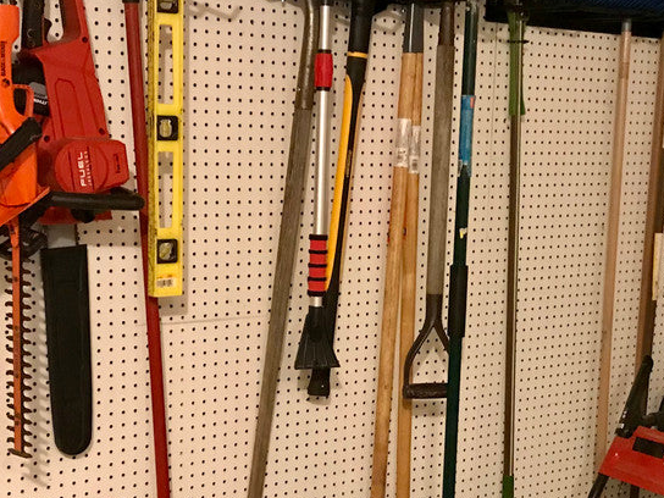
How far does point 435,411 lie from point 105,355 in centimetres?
79

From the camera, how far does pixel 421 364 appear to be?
2380mm

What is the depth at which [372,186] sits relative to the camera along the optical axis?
226 centimetres

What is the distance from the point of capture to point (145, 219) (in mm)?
1954

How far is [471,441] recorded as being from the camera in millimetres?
2487

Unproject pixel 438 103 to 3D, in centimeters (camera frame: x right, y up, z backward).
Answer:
(22, 30, -229)

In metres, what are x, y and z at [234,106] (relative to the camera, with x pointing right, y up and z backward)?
(-0.18, 0.26, -2.07)

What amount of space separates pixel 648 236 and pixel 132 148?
4.45 feet

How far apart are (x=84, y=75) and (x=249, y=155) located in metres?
0.39

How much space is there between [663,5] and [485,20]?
42 cm

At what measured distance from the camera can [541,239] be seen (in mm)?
2547

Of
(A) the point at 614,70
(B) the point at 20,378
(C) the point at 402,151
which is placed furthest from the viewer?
(A) the point at 614,70

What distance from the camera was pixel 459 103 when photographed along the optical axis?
92.2 inches

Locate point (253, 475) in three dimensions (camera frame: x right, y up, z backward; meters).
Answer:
(-0.15, -0.44, -2.13)

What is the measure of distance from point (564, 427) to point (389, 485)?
0.53 meters

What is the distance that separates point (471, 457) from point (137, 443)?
827 millimetres

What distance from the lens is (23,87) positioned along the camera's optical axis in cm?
174

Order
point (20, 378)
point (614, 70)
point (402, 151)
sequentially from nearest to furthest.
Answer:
point (20, 378) → point (402, 151) → point (614, 70)

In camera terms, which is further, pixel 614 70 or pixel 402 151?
pixel 614 70

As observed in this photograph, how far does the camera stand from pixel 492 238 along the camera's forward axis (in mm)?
2469

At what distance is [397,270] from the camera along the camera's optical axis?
2.24 metres

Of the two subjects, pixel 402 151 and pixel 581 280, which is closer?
pixel 402 151

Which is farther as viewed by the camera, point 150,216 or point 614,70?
point 614,70
